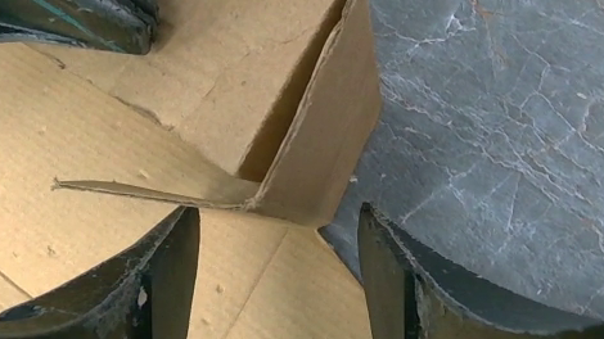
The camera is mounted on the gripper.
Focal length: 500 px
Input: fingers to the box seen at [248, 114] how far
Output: My estimate: 5.0 cm.
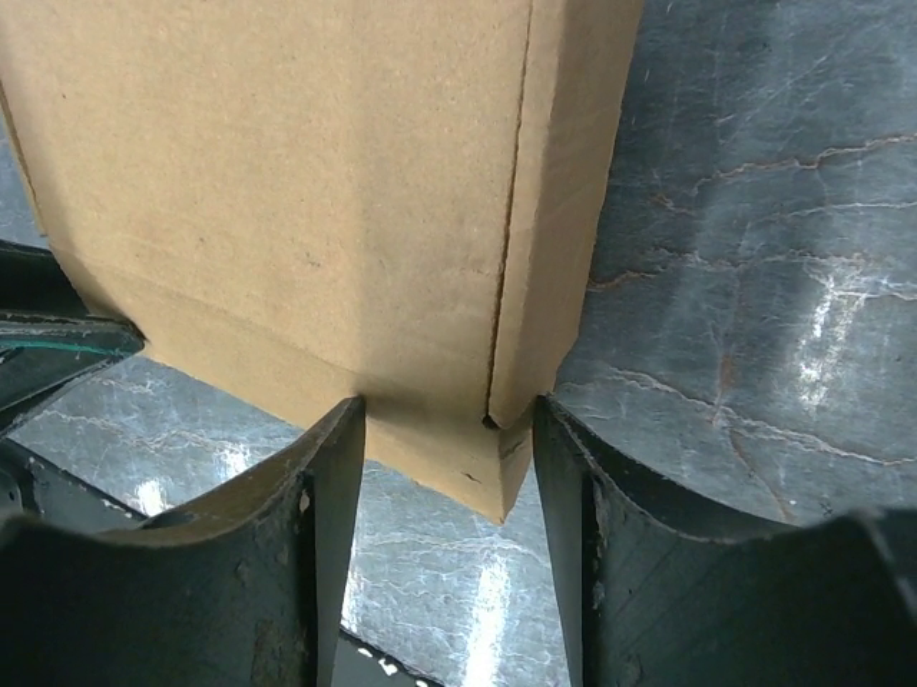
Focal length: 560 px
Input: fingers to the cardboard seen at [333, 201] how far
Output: My estimate: 6.1 cm.
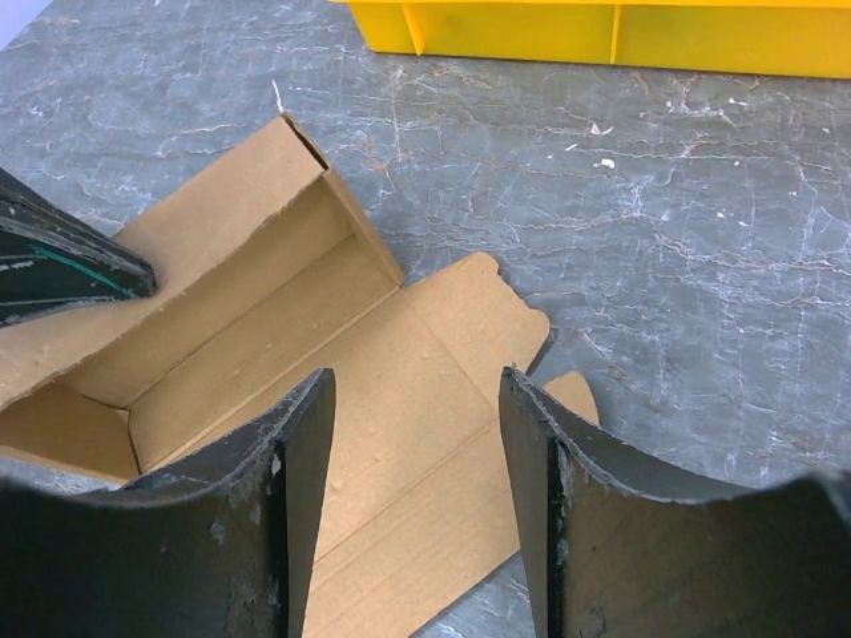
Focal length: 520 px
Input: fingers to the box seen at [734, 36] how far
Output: My estimate: 25.6 cm.
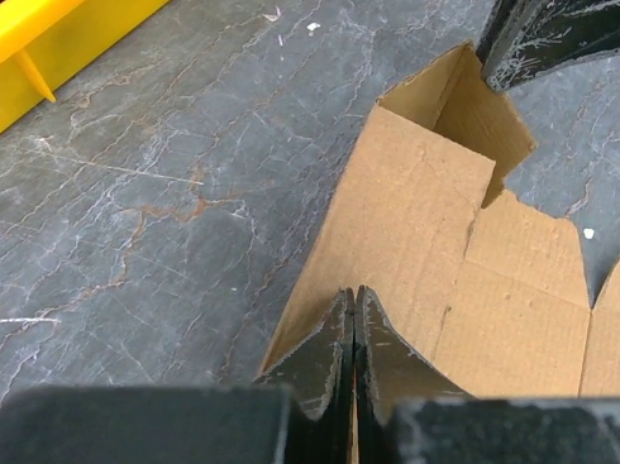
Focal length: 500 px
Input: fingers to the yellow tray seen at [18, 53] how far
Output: My estimate: 17.9 cm.
